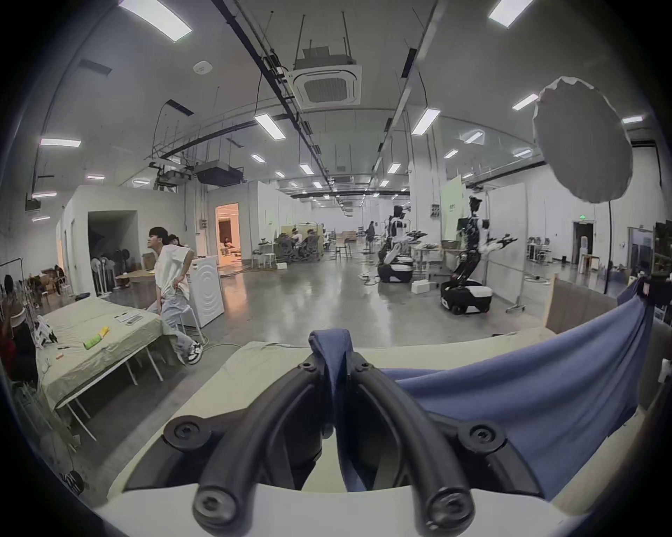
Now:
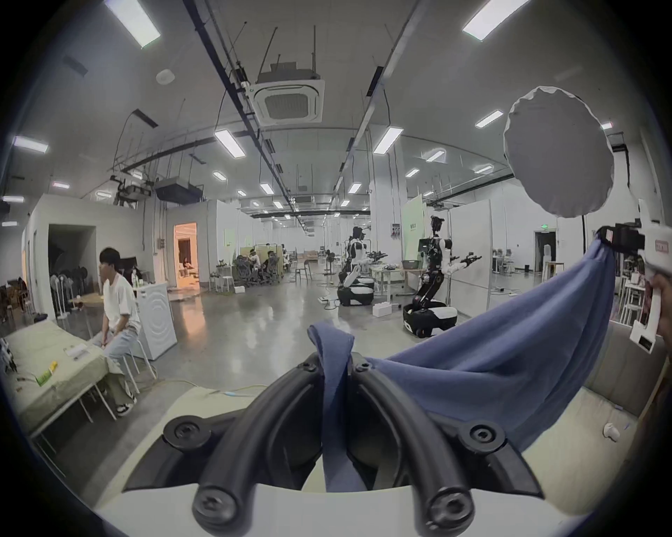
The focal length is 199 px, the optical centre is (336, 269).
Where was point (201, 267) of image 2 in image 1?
[243, 245]
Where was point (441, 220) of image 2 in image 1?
[479, 201]
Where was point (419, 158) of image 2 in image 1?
[458, 139]
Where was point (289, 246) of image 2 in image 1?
[328, 226]
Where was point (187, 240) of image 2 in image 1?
[227, 221]
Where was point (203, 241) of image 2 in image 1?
[245, 220]
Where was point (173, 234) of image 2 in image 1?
[215, 215]
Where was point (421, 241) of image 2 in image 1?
[460, 221]
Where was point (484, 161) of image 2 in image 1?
[523, 145]
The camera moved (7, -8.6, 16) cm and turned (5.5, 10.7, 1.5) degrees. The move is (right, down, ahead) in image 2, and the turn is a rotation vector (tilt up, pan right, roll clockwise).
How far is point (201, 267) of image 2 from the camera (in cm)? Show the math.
Match in image 1: (243, 245)
Lens distortion: too large to triangulate
Depth ~ 597.9 cm
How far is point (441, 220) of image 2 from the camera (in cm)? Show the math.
Match in image 1: (479, 201)
Lens distortion: too large to triangulate
Depth ~ 233.6 cm
